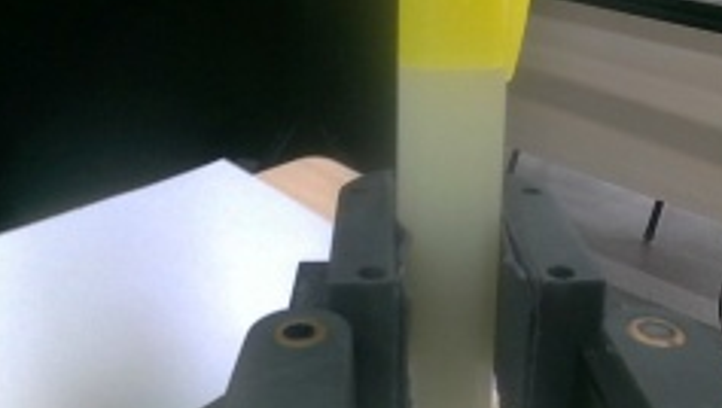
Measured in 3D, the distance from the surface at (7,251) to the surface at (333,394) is 44.7 cm.
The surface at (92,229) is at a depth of 46.8 cm.
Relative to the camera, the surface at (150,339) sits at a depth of 36.9 cm.
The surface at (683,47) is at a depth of 127.4 cm.
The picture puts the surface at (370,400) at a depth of 7.8 cm.
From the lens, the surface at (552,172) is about 205.2 cm away.
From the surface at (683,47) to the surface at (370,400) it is 139.6 cm.
